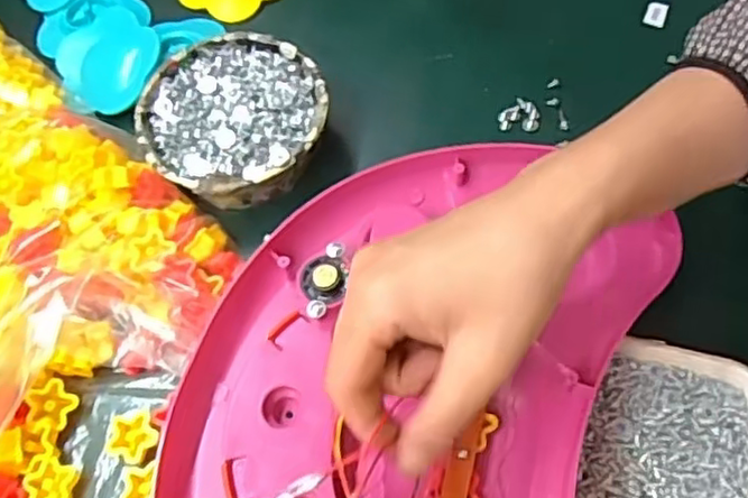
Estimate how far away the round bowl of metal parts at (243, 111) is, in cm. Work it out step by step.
Edge pixels: (134, 118), (328, 118)
Actual size ≈ 12.2 cm
Size in the image = 328 - 134 = 194 px
Focal length ≈ 740 px
Distance = focal length · actual size / size in the image = 740 · 12.2 / 194 = 46.5 cm
